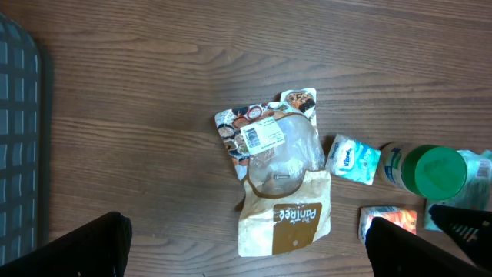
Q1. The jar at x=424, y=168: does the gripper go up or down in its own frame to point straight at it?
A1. down

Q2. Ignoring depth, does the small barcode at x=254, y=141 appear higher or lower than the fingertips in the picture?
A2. higher

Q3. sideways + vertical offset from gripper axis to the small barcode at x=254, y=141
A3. right: 0.4 inches; down: 2.8 inches

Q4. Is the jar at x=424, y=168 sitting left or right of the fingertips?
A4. right

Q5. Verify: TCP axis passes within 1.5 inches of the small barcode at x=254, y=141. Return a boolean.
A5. false

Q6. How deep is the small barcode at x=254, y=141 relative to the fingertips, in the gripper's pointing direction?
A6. 8.3 inches

